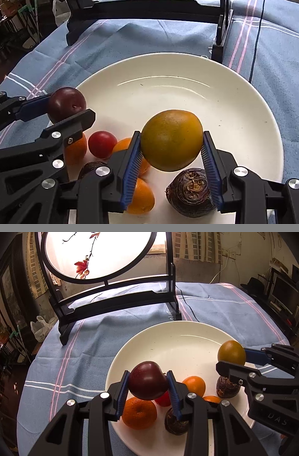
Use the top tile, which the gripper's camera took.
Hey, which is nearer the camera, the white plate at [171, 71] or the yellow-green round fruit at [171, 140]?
Looks like the yellow-green round fruit.
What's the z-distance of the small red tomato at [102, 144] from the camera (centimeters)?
Looks like 17.2 centimeters.
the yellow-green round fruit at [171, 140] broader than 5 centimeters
no
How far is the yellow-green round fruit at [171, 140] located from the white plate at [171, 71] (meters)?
They're about 0.150 meters apart.
